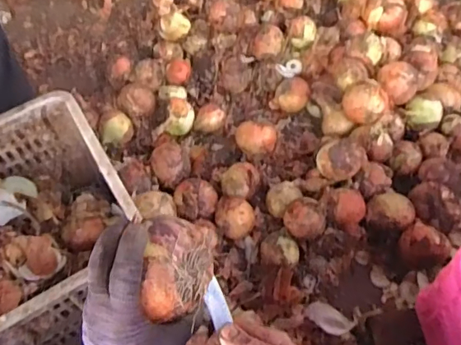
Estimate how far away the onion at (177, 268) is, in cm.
41.8
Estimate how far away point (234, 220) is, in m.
0.92
